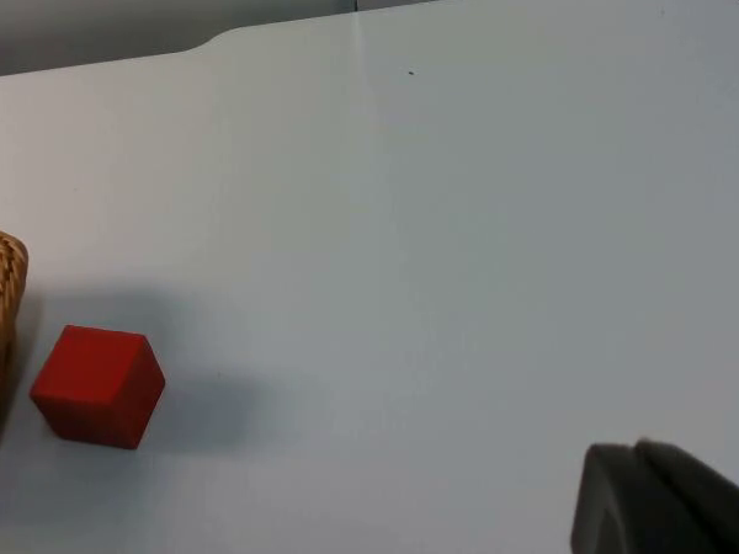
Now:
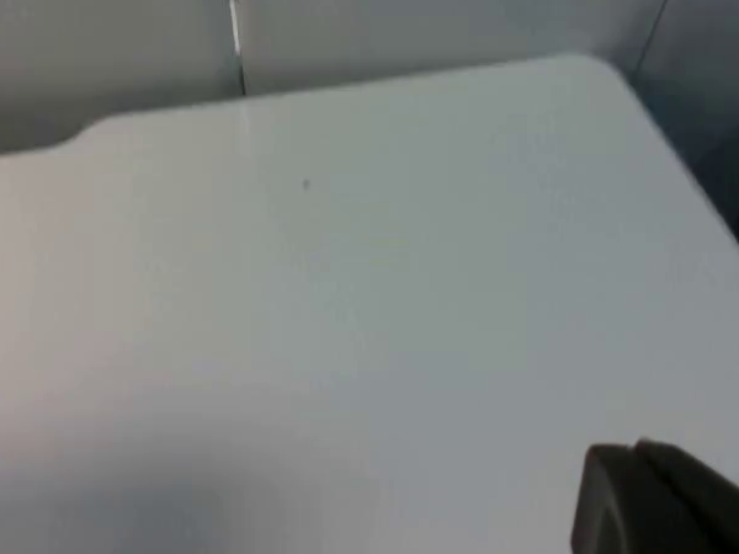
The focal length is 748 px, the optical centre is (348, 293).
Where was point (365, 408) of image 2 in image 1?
[461, 231]
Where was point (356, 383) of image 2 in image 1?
[453, 213]
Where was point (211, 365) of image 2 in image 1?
[315, 201]
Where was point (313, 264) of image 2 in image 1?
[413, 129]
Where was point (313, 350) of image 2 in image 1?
[411, 190]
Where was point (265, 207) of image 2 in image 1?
[368, 91]
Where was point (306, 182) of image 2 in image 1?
[407, 73]
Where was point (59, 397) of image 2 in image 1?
[177, 222]
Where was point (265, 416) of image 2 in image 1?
[365, 238]
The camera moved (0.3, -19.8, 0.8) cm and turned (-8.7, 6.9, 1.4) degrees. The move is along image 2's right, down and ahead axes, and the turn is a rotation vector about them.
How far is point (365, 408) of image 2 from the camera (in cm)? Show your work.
In image 1: (461, 231)
Lens distortion: small
Without the rotation = (461, 231) rotated by (8.7, -6.9, -1.4) degrees = (369, 114)
Disparity in y = 114 - 408 = -294 px
Pixels from centre = 114 - 293 = -179 px
Depth = (focal length × move down - pixels from centre × move ahead) / disparity = (748 × (-19.8) - (-179) × 0.8) / (-294) = (-14810.4 - (-143.2)) / (-294) = -14667.2 / (-294) = 49.9 cm
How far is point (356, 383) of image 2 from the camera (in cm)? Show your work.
In image 1: (453, 213)
Lens distortion: small
Without the rotation = (453, 213) rotated by (8.7, -6.9, -1.4) degrees = (360, 95)
Disparity in y = 95 - 383 = -288 px
Pixels from centre = 95 - 293 = -198 px
Depth = (focal length × move down - pixels from centre × move ahead) / disparity = (748 × (-19.8) - (-198) × 0.8) / (-288) = (-14810.4 - (-158.4)) / (-288) = -14652 / (-288) = 50.9 cm
